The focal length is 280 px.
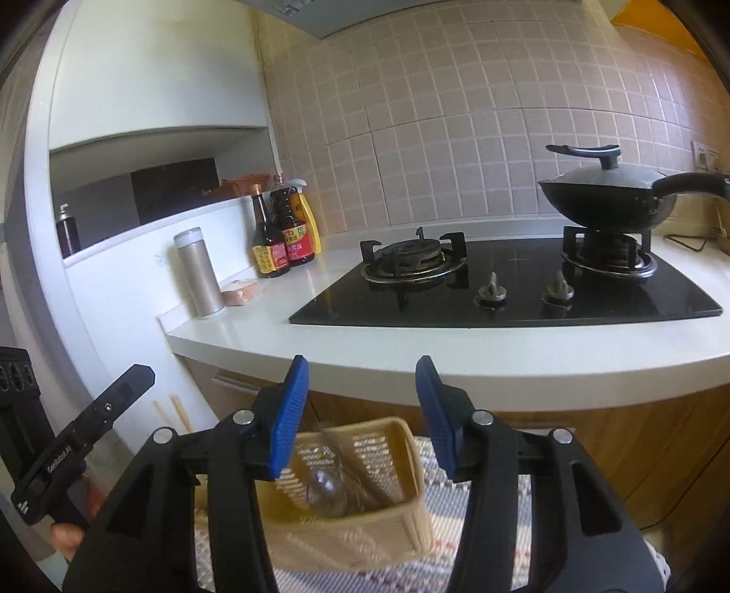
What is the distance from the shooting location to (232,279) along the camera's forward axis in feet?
2.318

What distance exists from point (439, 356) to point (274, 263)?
1.903 feet

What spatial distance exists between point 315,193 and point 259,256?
1.005ft

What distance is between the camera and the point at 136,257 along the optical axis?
46.2cm

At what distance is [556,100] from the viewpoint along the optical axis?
0.471 meters

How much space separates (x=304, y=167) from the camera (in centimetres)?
86.1

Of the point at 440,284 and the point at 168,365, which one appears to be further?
the point at 168,365

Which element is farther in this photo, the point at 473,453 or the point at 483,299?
the point at 483,299

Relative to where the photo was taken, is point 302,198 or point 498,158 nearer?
point 498,158

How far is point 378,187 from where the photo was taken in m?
0.797

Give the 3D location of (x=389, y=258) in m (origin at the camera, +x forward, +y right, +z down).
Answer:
(0.554, 0.051, -0.075)

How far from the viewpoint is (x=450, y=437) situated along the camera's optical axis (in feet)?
0.211

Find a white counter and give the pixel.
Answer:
(410, 360)

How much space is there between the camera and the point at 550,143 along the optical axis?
53.8 centimetres

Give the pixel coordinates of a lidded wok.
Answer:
(606, 196)

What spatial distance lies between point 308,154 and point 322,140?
7.1cm

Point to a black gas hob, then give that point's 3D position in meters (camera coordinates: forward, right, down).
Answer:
[501,292], at (0.340, 0.182, -0.006)

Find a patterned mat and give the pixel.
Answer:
(443, 561)

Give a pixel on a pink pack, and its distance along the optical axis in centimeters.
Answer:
(240, 292), 58.4 centimeters

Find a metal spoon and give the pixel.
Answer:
(325, 488)

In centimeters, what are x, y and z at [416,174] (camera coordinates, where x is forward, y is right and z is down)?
(73.6, 15.1, -34.5)

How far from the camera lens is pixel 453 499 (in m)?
0.217

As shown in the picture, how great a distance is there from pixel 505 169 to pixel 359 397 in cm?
67.5
